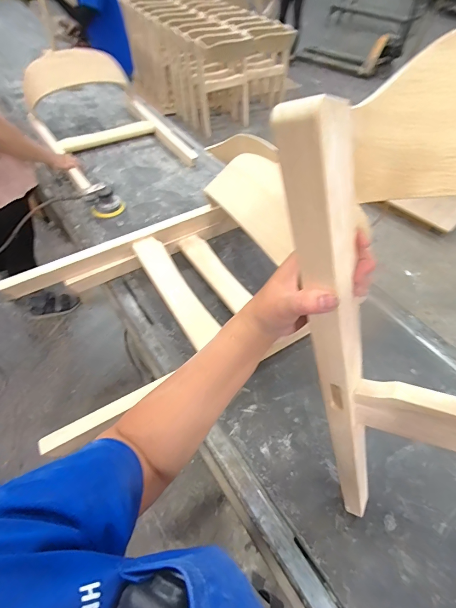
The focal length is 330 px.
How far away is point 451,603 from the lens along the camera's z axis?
57.3 centimetres

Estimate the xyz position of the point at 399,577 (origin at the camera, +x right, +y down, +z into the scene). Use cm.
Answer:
(31.0, 49.6, 59.7)

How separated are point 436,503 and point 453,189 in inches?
26.05

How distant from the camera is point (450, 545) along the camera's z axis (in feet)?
2.062

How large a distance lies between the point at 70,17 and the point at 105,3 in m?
0.326

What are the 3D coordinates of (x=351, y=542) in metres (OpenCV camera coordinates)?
(0.238, 0.458, 0.632)

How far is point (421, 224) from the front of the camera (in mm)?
2329

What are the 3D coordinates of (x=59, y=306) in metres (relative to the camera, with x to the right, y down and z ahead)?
(-0.939, 0.012, 1.840)

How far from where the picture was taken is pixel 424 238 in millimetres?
2352

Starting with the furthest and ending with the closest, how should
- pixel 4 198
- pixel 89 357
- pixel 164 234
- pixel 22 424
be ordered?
pixel 89 357 → pixel 22 424 → pixel 4 198 → pixel 164 234

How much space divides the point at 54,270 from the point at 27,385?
0.896 meters

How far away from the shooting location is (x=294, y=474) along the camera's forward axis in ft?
2.302

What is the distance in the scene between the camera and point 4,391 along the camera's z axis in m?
1.499

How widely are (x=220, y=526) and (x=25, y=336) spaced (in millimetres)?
1409

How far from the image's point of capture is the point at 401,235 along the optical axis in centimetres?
237.7

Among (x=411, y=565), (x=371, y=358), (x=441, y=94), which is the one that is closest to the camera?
(x=441, y=94)

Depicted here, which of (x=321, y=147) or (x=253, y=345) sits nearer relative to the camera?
(x=321, y=147)

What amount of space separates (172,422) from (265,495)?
0.436 m

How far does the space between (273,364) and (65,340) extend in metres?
1.319

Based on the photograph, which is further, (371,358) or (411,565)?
(371,358)

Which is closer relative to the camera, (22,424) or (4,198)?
(4,198)

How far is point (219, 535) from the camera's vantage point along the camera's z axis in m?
1.214

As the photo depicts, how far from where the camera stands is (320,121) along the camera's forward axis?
18.2 centimetres
